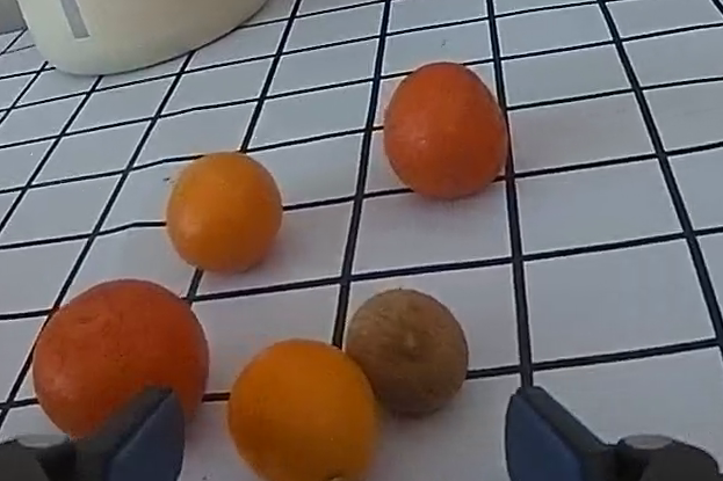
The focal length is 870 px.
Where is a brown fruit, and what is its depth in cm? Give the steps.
Pixel: (409, 350)
Edge pixels: (374, 294), (447, 404)
Size in pixels = √((447 - 374)² + (404 - 294)²) = 132 px
Physical size ≈ 2.9 cm
Distance = focal length × physical size / size in pixels = 870 × 2.9 / 132 = 19.1 cm
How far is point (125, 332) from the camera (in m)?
0.19
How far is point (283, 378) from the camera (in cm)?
16.9
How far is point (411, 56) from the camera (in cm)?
33.9
